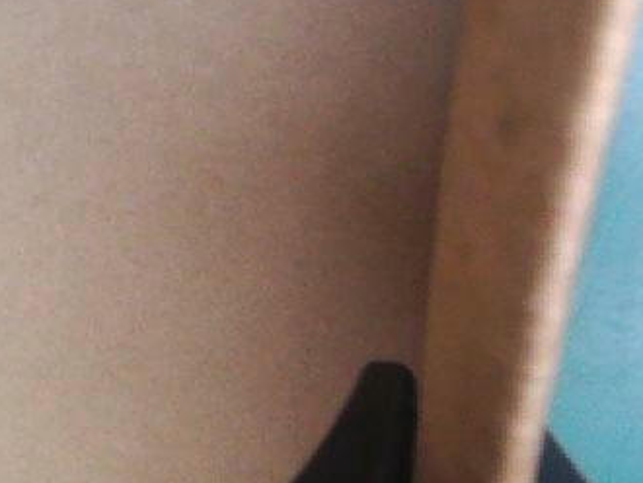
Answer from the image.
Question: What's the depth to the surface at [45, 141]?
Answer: approximately 17 cm

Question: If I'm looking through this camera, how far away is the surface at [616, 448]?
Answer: approximately 18 cm

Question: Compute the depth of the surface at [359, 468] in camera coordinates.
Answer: approximately 9 cm

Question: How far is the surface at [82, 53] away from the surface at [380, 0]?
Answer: approximately 5 cm

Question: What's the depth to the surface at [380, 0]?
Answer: approximately 16 cm

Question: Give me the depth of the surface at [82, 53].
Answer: approximately 17 cm

